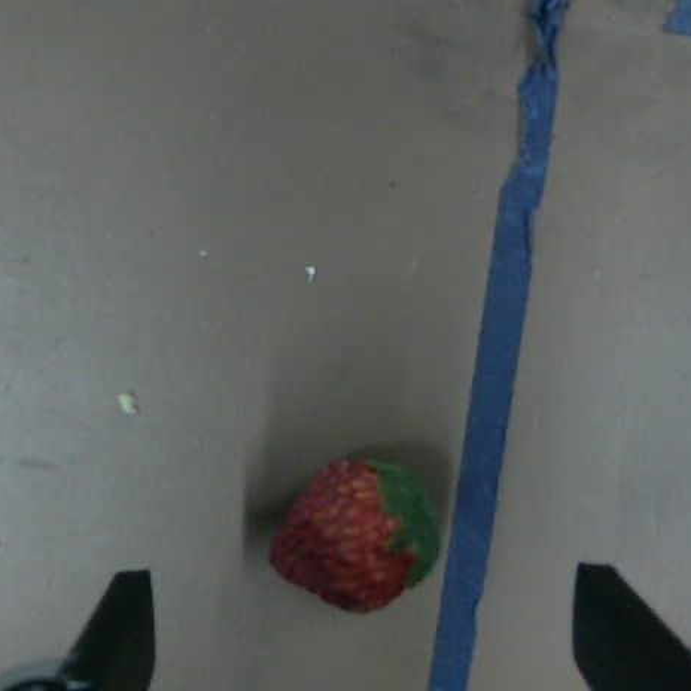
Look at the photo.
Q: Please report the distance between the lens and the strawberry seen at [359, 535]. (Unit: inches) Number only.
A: 5.9
